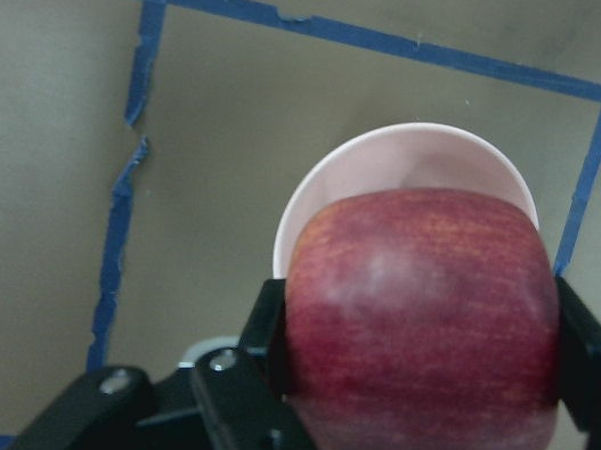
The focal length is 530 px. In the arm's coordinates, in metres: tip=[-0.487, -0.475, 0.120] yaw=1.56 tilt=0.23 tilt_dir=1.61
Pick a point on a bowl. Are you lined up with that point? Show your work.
Bowl: at (341, 180)
Spot straight below the gripper: (412, 305)
Offset right in the picture: about -0.007 m
Offset up in the picture: about 0.020 m
Picture right, in the arm's axes = (cos(yaw), sin(yaw)) = (cos(1.56), sin(1.56)) = (0.011, 1.000)
Picture up, in the arm's axes = (-sin(yaw), cos(yaw)) = (-1.000, 0.011)
Move = offset right * picture right + offset up * picture up = -0.007 * (0.011, 1.000) + 0.020 * (-1.000, 0.011) = (-0.020, -0.007) m
Goal = tip + move = (-0.487, -0.475) + (-0.020, -0.007) = (-0.507, -0.482) m
Distance to move = sqrt((-0.020)^2 + (-0.007)^2) = 0.021 m
Lined up (within 0.02 m)? 0.021 >= 0.02, so no
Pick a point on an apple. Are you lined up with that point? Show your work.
Apple: at (422, 297)
Spot straight below the gripper: (412, 305)
Offset right in the picture: about -0.005 m
Offset up in the picture: about 0.015 m
Picture right, in the arm's axes = (cos(yaw), sin(yaw)) = (cos(1.56), sin(1.56)) = (0.011, 1.000)
Picture up, in the arm's axes = (-sin(yaw), cos(yaw)) = (-1.000, 0.011)
Move = offset right * picture right + offset up * picture up = -0.005 * (0.011, 1.000) + 0.015 * (-1.000, 0.011) = (-0.015, -0.005) m
Goal = tip + move = (-0.487, -0.475) + (-0.015, -0.005) = (-0.502, -0.480) m
Distance to move = sqrt((-0.015)^2 + (-0.005)^2) = 0.016 m
Lined up (within 0.02 m)? 0.016 < 0.02, so yes
